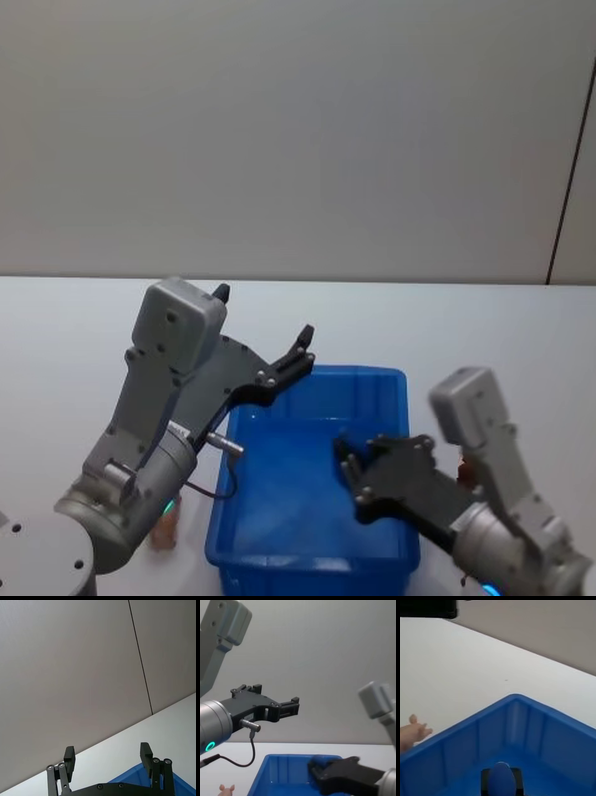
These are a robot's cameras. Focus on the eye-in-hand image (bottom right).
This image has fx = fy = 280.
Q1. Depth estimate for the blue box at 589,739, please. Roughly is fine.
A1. That's 28 centimetres.

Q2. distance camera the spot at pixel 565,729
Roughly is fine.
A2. Roughly 30 centimetres from the viewpoint.

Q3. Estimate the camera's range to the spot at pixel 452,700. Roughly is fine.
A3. Around 46 centimetres.

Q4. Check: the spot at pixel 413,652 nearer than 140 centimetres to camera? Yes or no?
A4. yes

